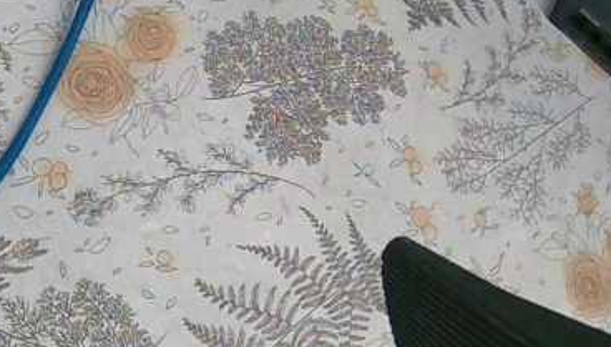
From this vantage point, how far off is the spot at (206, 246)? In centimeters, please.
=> Around 35.0 centimeters
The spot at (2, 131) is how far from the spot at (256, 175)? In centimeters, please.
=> Around 13.0 centimeters
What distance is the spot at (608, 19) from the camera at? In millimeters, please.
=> Around 506 millimeters
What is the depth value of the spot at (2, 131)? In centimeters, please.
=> Around 31.1 centimeters
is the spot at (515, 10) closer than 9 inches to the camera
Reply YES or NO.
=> NO
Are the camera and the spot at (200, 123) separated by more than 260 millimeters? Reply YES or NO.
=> YES
